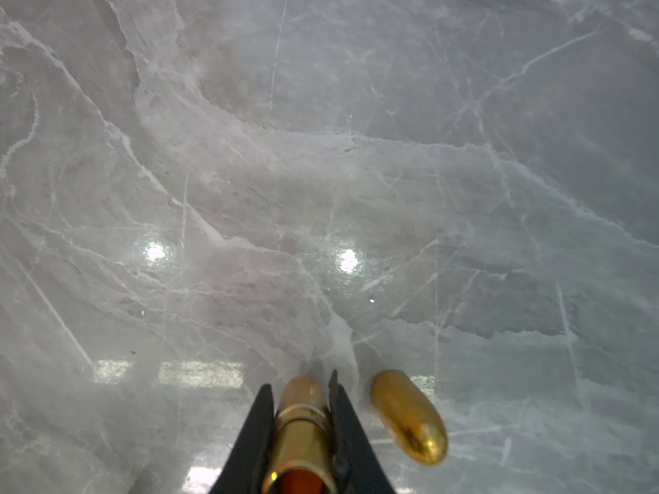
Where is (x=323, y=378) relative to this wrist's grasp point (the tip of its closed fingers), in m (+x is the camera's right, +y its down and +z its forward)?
(0.006, 0.005, 0.028)

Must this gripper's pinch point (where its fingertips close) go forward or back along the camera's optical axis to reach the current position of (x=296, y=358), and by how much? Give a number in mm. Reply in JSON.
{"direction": "forward", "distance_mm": 28}

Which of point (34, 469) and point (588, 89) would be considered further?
point (588, 89)

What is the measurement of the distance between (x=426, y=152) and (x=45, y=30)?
0.201 m

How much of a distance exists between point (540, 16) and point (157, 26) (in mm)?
192

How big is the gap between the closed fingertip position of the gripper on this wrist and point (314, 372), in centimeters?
2.8

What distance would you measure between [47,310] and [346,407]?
14.0 cm

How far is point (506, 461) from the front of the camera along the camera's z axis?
0.128m

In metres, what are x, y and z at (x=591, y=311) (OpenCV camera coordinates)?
(0.115, 0.027, 0.136)

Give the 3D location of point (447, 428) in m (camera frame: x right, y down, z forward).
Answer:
(0.050, 0.073, 0.127)

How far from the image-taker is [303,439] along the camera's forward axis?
6.8 centimetres

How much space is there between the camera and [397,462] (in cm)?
12.4

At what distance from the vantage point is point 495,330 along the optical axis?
0.433 ft

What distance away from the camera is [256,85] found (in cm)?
13.2

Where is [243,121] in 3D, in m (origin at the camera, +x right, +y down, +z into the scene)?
(-0.043, -0.057, 0.130)

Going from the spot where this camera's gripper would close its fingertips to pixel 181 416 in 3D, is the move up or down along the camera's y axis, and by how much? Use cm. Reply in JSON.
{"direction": "down", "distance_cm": 2.1}

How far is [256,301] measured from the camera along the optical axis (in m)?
0.124

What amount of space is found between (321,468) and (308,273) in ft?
0.244

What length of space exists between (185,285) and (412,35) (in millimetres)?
159

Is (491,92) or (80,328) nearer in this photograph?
(80,328)

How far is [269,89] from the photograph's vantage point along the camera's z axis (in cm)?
13.3

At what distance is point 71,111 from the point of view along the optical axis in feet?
0.406

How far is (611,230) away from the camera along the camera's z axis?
0.140m

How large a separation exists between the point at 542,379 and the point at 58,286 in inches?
8.73
